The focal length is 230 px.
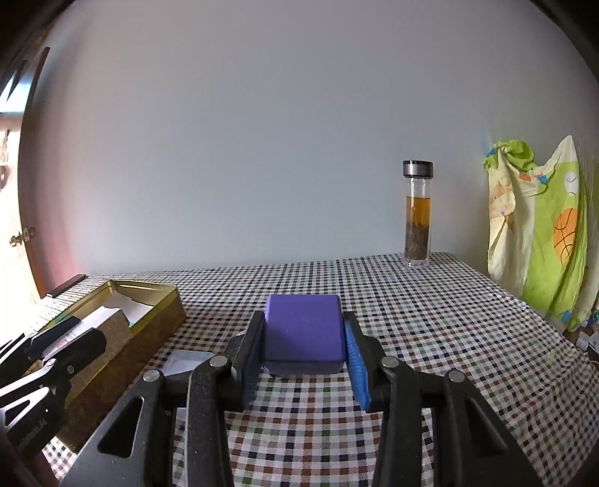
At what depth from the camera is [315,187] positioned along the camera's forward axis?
45.8 cm

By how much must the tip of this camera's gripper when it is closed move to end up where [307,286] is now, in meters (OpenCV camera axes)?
(0.007, 0.013, 0.261)

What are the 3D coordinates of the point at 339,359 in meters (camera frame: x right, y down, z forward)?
(0.016, 0.044, 0.092)

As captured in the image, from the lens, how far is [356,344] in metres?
0.087

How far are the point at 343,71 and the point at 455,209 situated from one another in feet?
1.351

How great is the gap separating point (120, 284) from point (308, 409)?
383mm

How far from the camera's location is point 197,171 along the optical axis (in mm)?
445

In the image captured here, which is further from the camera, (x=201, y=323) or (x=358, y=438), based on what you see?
(x=201, y=323)

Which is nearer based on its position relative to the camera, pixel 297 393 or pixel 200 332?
pixel 297 393

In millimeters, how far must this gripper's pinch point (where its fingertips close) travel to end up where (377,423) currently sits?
115

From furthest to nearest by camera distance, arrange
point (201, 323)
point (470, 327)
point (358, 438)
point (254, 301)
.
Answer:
point (254, 301) → point (201, 323) → point (470, 327) → point (358, 438)

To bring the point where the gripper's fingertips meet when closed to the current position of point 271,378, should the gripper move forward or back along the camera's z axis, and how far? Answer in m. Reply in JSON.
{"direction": "forward", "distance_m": 0.074}

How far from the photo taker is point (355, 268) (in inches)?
17.78

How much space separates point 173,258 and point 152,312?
31.1 cm

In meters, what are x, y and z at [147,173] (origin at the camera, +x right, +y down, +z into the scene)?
(-0.379, -0.205, 0.441)

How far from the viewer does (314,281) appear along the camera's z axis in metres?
0.410

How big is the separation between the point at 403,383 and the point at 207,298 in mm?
362

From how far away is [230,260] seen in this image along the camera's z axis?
510mm

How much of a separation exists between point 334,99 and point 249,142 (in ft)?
0.656

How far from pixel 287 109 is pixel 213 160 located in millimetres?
190

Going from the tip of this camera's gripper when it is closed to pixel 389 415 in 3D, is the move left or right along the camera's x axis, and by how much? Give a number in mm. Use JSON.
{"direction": "right", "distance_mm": 24}

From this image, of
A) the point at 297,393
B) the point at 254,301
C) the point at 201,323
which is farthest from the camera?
the point at 254,301

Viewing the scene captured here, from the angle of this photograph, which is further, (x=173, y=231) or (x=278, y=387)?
(x=173, y=231)

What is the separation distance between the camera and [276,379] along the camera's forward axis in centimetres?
20.2

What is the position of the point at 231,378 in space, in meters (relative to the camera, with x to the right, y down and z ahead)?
(-0.025, 0.042, 0.069)

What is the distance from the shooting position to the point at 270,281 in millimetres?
418

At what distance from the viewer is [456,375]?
6.0cm
